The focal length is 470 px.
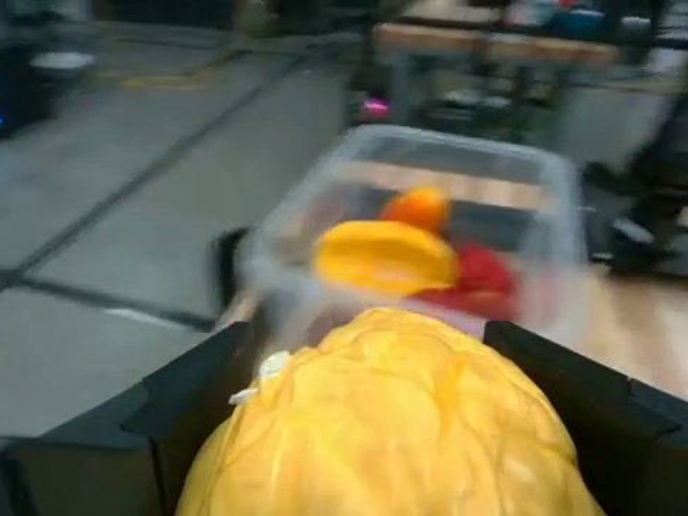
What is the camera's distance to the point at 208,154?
107.91 inches

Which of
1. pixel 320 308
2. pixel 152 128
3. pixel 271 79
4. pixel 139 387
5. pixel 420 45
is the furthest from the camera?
pixel 271 79

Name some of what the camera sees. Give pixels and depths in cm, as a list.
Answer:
- yellow fruit (383, 258): 32.7 cm

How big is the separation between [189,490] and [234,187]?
2.442 metres

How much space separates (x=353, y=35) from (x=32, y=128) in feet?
9.630

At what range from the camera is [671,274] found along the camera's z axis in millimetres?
492

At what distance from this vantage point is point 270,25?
4551 millimetres

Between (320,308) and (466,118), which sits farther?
(466,118)

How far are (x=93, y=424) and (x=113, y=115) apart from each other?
144.47 inches

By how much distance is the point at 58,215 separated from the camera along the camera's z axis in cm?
212.6

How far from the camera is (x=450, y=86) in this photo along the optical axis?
308.2 centimetres

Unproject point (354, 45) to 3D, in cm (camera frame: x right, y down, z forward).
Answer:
(10.4, -214.6, 468.4)

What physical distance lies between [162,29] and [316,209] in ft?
17.557

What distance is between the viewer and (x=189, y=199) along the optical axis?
7.549ft

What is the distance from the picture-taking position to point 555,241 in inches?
11.86

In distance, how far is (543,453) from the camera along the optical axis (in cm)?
7.9

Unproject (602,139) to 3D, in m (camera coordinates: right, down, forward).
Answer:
(1.586, -0.726, 2.873)

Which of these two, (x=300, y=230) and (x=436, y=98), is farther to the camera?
(x=436, y=98)
